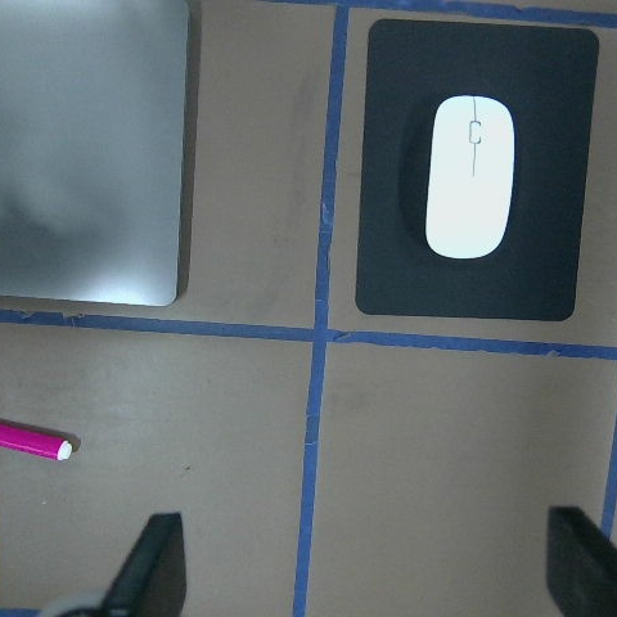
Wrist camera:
left-right and up-down from the gripper's centerline to the mouse:
94 mm right, 150 mm up
the mouse along-axis distance ahead of gripper:
267 mm
